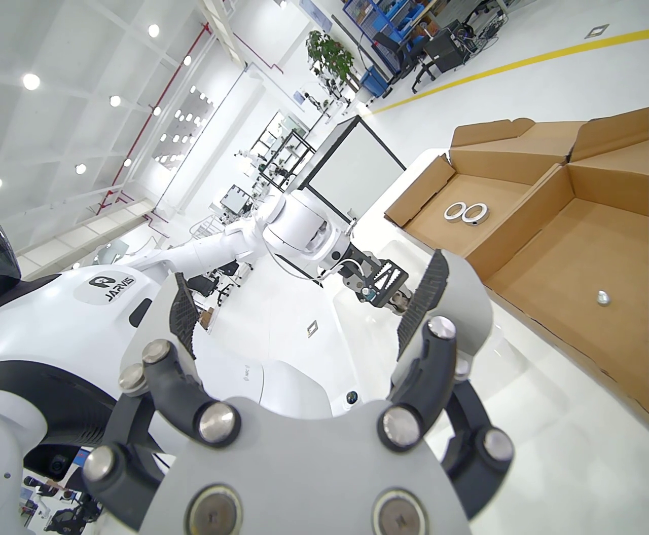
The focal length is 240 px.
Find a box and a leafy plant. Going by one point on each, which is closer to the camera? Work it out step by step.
Box: pixel (560, 238), depth ≈ 34.1 cm
Leafy plant: pixel (330, 56), depth ≈ 357.4 cm
Compare the depths: 34.1 < 357.4
Answer: box
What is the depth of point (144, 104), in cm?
482.4
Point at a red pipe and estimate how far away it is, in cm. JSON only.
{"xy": [206, 28], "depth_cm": 479.1}
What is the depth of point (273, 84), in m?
5.246
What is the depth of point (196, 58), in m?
4.907
